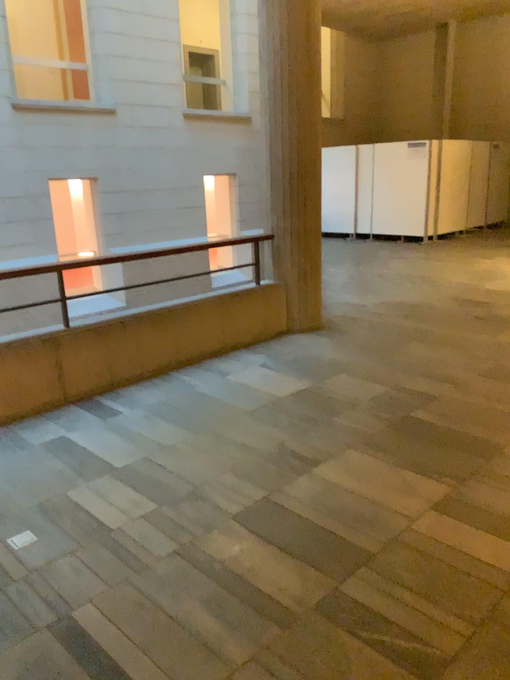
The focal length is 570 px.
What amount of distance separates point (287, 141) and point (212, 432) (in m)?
2.86

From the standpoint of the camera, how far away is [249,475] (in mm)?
2830

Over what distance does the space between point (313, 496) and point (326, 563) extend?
18.1 inches

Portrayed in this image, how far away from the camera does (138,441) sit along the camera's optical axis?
10.7 feet

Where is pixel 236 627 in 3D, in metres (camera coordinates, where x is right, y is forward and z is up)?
(-0.06, 1.87, -0.97)

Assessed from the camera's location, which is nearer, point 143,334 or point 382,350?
point 143,334

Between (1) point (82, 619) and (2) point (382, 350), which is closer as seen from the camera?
(1) point (82, 619)

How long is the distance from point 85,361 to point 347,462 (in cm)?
199

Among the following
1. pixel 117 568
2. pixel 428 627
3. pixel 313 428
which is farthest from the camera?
pixel 313 428

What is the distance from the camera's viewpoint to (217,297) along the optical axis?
4770 millimetres

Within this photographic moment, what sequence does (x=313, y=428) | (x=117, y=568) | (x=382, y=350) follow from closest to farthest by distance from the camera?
1. (x=117, y=568)
2. (x=313, y=428)
3. (x=382, y=350)

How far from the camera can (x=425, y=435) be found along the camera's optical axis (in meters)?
3.20

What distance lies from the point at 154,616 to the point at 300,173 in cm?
390

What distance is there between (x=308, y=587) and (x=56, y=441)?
185cm

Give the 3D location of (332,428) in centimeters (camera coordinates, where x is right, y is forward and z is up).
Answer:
(46, 333, -56)

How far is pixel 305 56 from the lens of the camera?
480cm

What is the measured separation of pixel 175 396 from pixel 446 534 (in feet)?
6.87

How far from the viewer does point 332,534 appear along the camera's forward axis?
7.68 ft

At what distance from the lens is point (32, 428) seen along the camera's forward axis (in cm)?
348

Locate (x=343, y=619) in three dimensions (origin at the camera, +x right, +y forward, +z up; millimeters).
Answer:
(298, 1896, -961)

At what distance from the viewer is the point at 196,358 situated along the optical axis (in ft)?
15.0

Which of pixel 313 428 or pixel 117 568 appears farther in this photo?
pixel 313 428

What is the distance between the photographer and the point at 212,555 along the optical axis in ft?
7.37
